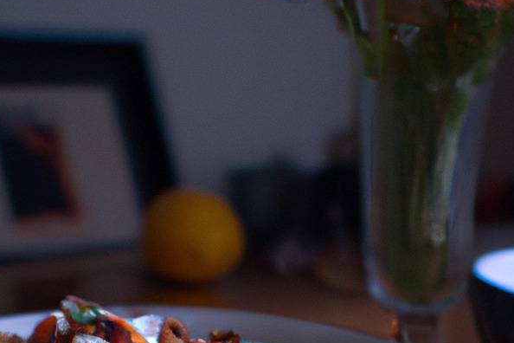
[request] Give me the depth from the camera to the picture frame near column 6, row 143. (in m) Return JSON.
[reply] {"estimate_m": 1.156}
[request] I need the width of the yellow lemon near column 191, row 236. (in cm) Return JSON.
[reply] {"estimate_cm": 6.8}
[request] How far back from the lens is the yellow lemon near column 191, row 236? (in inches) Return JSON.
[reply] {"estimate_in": 40.3}
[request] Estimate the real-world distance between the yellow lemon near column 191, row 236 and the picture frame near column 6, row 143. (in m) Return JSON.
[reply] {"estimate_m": 0.218}
